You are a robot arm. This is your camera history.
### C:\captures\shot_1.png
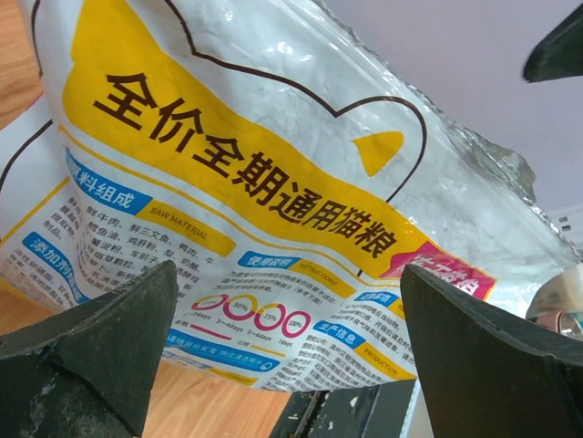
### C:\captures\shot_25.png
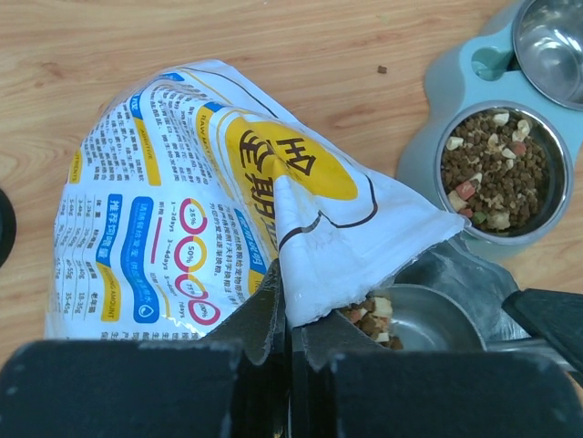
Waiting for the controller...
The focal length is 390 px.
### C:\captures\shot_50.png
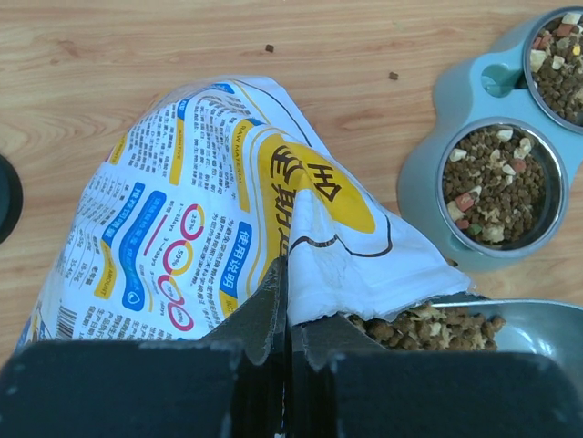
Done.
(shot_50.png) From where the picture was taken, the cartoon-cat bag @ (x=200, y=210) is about 18.7 centimetres away.
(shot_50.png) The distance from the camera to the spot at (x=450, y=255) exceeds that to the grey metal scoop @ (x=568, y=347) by 19.6 centimetres.
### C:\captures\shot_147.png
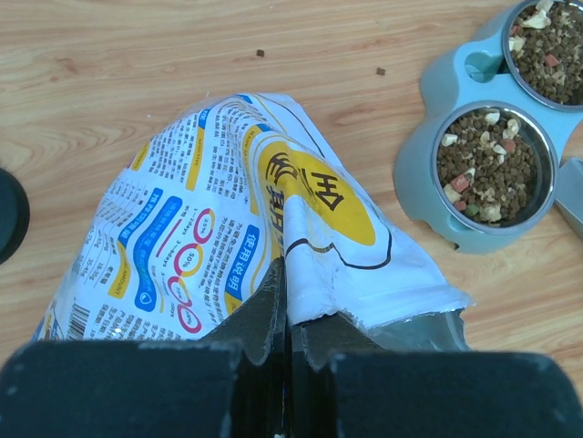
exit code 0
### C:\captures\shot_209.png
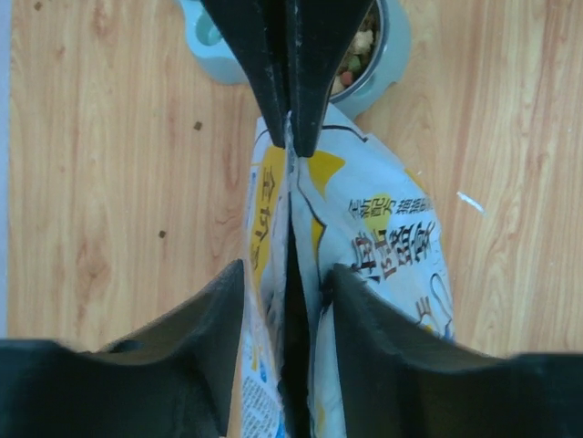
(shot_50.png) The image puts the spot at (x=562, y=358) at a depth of 19.6 centimetres.
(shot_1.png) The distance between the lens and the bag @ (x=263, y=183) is 13.0 centimetres.
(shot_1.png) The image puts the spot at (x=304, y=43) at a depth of 10.3 centimetres.
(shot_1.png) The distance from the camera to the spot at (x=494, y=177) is 14.1 centimetres.
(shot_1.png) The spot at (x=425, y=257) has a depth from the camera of 16.1 centimetres.
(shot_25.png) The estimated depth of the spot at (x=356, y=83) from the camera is 41.1 centimetres.
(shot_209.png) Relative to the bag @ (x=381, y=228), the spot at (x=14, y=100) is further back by 34.8 centimetres.
